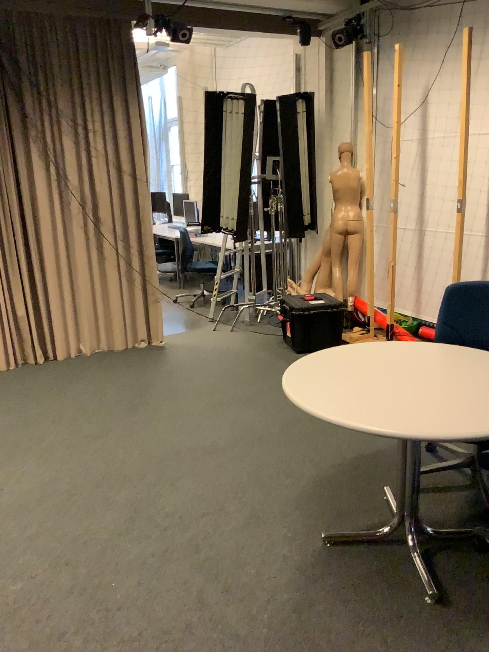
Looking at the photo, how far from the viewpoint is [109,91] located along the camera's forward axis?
4.48 metres

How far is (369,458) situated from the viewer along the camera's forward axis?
290 cm

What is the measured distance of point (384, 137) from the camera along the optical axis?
4598 millimetres

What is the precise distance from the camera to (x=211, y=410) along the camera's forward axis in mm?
3604

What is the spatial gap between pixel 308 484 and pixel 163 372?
1930 millimetres

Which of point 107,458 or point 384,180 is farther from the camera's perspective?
point 384,180

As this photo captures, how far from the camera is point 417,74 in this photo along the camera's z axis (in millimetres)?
4453

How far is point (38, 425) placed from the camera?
346cm

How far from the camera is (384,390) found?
1984 millimetres

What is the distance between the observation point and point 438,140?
167 inches

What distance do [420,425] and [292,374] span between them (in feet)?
2.05

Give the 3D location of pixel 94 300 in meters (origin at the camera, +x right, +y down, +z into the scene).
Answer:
(-1.32, -0.16, 4.79)

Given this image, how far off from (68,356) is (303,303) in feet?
6.92

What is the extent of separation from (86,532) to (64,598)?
0.39 metres

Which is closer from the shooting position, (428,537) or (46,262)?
(428,537)

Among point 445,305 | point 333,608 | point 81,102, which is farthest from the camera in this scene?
point 81,102

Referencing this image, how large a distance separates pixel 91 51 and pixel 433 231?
3.16 metres

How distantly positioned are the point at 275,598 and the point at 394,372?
0.96 metres

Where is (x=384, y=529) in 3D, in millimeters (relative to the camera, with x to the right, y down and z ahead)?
(594, 887, 2275)

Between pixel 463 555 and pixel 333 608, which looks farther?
pixel 463 555

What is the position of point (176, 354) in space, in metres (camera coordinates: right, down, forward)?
(-0.59, 0.31, 4.75)

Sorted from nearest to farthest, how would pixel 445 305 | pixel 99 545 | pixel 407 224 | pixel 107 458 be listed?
pixel 99 545, pixel 445 305, pixel 107 458, pixel 407 224

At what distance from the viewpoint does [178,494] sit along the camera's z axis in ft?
8.72
